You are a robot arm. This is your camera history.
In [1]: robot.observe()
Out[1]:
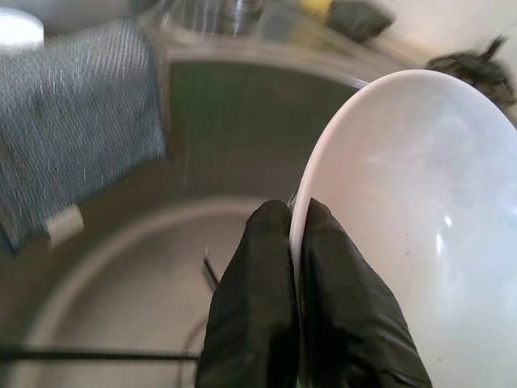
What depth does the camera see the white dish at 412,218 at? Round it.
15 cm.
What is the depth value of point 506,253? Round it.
14 cm.
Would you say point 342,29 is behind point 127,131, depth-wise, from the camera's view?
Yes.
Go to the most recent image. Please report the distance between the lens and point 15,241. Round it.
22 cm.
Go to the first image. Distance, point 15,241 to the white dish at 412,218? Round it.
25 cm.
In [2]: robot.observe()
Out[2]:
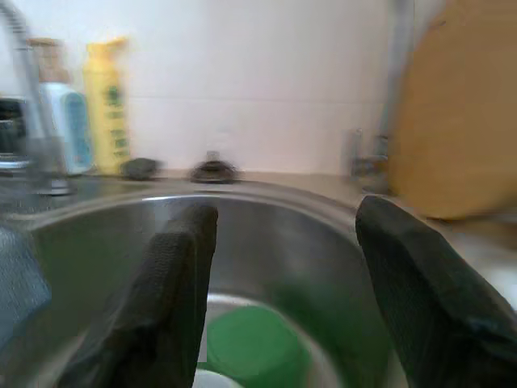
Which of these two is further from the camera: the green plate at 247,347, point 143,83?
Point 143,83.
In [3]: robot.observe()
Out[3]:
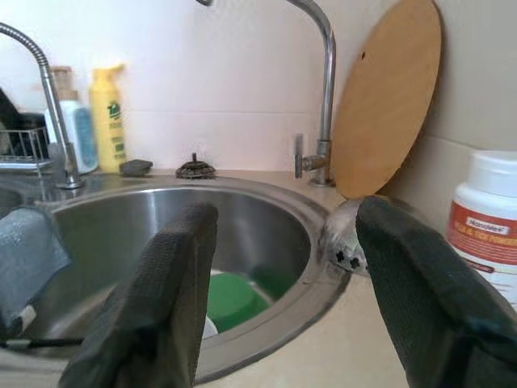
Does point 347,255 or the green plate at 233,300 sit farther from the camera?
The green plate at 233,300.
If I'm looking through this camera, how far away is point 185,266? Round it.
6 cm.
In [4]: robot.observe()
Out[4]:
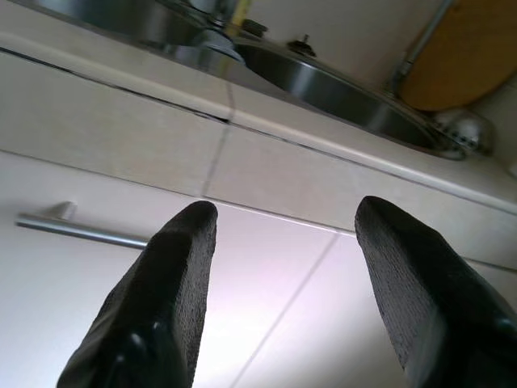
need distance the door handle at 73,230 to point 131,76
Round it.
13 cm.
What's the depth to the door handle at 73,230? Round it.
25 cm.
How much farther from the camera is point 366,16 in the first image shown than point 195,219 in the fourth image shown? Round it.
23 cm.
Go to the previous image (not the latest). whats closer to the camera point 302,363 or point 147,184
Point 302,363.
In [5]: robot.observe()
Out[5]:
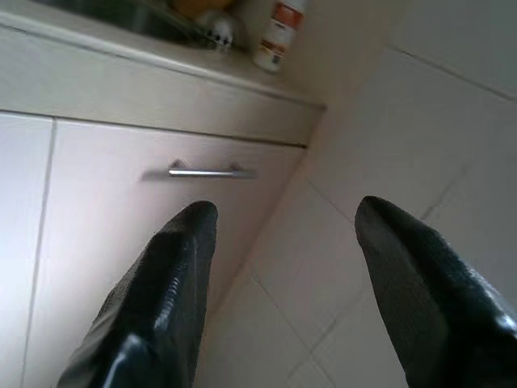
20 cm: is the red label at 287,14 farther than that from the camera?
Yes.
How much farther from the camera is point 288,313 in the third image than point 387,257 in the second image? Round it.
19 cm.
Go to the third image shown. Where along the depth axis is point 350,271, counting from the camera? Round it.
32 cm.
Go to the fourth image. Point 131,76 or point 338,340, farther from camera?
Point 338,340.
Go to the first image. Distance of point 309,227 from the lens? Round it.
7 cm.
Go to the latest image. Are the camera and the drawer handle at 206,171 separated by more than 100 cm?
No.
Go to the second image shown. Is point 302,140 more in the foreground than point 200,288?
No.
